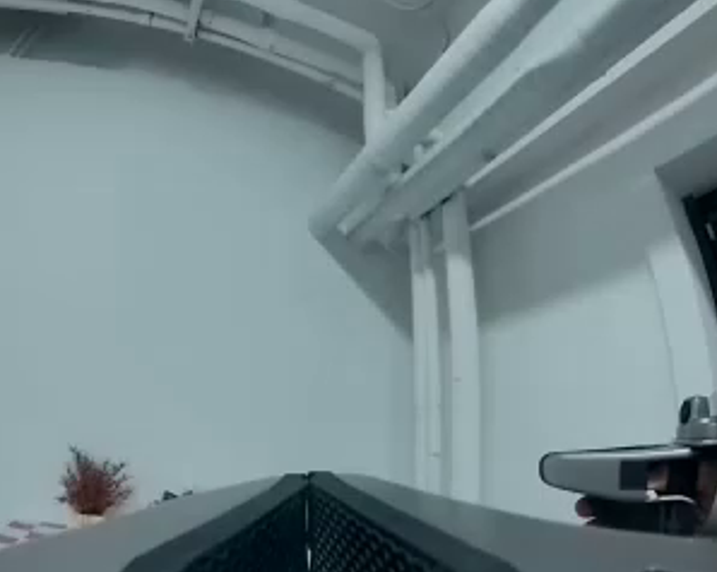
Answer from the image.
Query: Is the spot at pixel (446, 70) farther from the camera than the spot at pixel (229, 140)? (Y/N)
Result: N
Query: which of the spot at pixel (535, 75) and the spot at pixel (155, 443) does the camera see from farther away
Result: the spot at pixel (155, 443)
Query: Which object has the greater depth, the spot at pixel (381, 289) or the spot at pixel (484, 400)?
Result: the spot at pixel (381, 289)
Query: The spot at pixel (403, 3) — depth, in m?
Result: 1.60 m
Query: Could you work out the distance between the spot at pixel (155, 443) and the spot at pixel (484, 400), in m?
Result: 1.16 m
